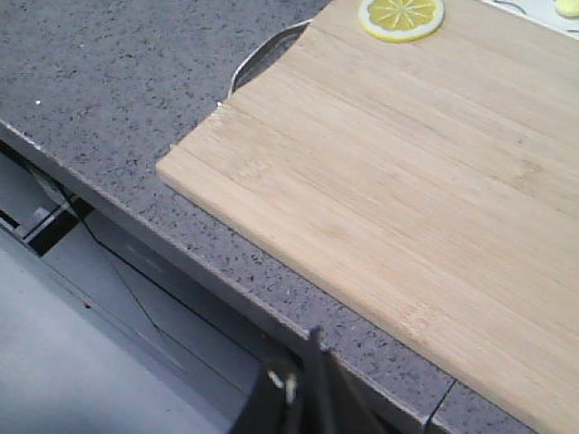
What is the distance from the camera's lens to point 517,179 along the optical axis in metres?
0.353

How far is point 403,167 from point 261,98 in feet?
0.350

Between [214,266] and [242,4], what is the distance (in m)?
0.232

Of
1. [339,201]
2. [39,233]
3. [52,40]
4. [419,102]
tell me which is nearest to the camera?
[339,201]

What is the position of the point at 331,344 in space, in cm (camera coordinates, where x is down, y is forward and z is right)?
(6.7, 32.5, 2.2)

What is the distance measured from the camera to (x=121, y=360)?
1224 millimetres

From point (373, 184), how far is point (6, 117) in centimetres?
26.6

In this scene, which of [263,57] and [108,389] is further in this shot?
[108,389]

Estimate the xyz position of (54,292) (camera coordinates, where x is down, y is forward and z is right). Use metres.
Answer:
(0.161, 1.322, -0.500)

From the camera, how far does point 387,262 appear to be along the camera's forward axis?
1.088 feet

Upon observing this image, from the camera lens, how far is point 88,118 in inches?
17.07

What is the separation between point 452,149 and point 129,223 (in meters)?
0.206

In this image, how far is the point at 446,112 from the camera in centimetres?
38.6

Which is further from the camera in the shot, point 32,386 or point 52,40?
point 32,386

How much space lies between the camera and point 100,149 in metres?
0.418

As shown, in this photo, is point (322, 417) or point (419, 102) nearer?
point (322, 417)

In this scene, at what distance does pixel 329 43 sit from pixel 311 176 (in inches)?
4.51

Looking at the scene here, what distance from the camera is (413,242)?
33.7 centimetres

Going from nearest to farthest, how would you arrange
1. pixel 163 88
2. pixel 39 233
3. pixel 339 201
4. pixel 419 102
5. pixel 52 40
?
pixel 339 201 → pixel 419 102 → pixel 163 88 → pixel 52 40 → pixel 39 233

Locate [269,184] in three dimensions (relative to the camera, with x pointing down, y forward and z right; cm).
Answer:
(-1.9, 36.8, -1.2)

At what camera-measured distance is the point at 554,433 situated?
0.918 feet

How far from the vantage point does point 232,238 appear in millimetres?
368

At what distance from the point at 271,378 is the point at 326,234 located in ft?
0.801
